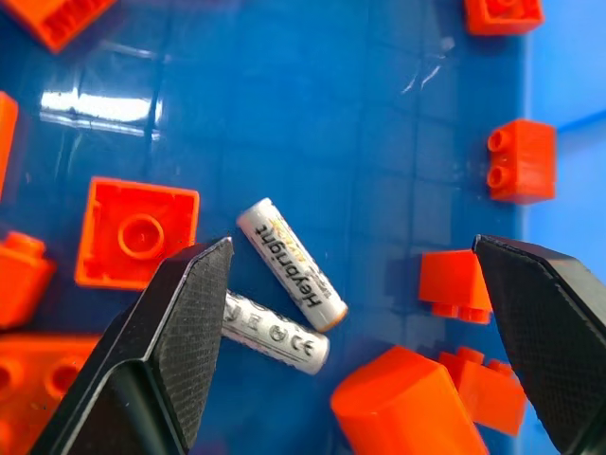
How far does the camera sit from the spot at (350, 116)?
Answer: About 5.7 inches from the camera.
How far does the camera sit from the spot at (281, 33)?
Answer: About 5.6 inches from the camera.
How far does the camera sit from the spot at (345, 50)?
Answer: About 5.8 inches from the camera.
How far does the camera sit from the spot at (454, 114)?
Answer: About 6.2 inches from the camera.
